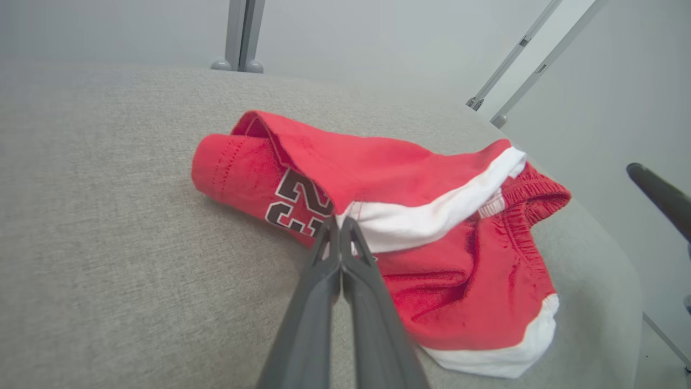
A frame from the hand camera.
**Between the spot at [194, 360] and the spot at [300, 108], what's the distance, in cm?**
around 25.5 cm

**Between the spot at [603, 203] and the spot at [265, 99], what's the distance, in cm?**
around 95.8 cm

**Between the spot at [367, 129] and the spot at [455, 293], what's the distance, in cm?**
around 22.3 cm

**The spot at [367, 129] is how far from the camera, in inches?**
around 13.0 in

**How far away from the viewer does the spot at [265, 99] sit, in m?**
around 0.275 m

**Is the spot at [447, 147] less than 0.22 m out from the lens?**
nope

